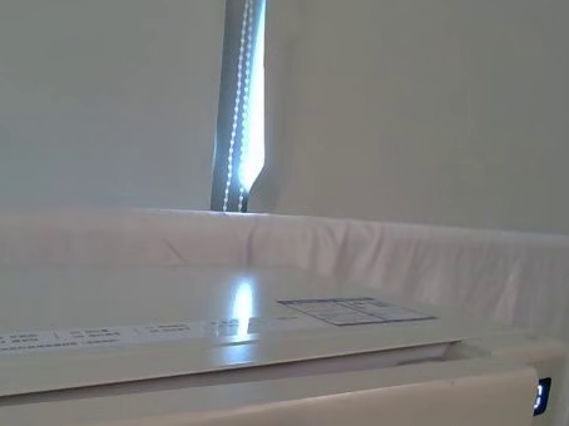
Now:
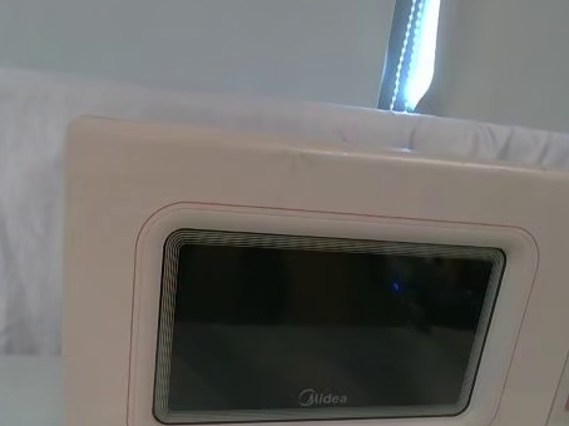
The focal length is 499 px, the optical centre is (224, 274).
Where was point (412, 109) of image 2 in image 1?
[248, 196]
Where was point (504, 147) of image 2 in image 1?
[342, 243]
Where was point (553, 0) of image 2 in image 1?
[365, 89]
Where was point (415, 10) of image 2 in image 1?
[241, 94]
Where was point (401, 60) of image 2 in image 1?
[232, 144]
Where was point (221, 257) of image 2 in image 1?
out of view
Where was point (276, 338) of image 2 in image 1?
out of view
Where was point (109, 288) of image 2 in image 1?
out of view
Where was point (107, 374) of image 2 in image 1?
out of view
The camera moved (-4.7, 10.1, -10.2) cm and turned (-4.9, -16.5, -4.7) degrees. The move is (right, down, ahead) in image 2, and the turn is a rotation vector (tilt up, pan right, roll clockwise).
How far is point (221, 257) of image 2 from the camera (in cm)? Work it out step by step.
In image 1: out of view, so can't triangulate
Estimated depth: about 29.0 cm
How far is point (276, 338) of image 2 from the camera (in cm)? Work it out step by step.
In image 1: out of view, so can't triangulate
Estimated depth: about 31.6 cm
